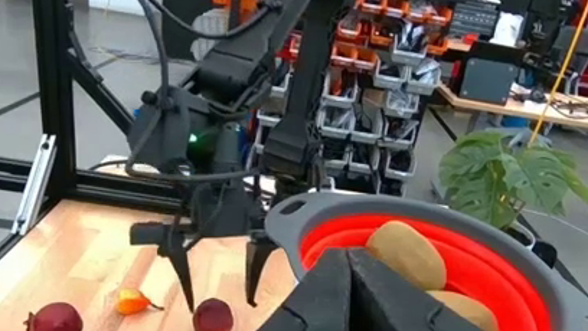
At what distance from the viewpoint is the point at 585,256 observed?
8.813 feet

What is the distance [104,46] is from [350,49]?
11.352 feet

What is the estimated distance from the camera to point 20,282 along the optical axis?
0.56 metres

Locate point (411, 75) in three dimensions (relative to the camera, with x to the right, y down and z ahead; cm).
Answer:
(58.2, -44.4, 232.0)

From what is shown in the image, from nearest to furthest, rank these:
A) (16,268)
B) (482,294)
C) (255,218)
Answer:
(482,294), (255,218), (16,268)

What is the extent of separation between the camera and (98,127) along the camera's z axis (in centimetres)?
305.1

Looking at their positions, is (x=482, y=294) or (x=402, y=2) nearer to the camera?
(x=482, y=294)

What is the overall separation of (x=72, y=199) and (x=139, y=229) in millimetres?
353

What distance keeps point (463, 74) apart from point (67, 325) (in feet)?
7.10

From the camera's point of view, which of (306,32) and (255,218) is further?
(306,32)

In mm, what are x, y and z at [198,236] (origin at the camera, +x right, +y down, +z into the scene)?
(-99, 74, 479)

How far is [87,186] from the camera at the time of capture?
76.3cm

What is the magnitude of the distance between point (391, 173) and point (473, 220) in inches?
80.28

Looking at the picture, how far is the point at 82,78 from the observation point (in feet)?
2.19

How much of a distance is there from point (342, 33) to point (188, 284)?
203.5cm

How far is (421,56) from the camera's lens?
2.26 m

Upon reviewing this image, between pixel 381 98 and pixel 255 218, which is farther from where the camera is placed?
pixel 381 98

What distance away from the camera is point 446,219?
40.8 centimetres

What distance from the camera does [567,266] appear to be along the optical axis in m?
2.55

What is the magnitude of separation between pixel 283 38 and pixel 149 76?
13.202ft

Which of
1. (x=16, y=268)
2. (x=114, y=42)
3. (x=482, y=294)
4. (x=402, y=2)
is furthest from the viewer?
(x=114, y=42)

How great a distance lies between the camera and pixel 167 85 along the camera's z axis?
426mm

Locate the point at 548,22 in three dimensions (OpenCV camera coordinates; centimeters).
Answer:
(256.0, -144.0, 469.6)
